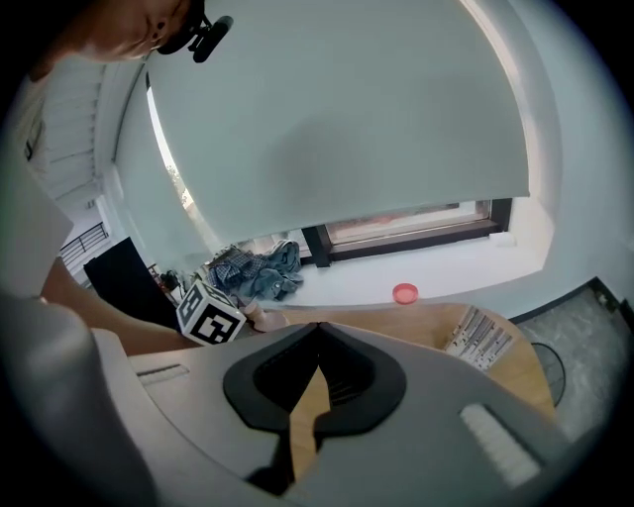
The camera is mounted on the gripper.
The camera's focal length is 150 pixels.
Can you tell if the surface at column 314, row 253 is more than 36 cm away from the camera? yes
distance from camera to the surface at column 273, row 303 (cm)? about 64.0 cm
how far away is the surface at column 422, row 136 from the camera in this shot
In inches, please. about 12.9 in
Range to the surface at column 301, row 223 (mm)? about 643 mm
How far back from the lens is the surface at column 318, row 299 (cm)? about 58.6 cm
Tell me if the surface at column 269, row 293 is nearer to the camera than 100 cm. yes
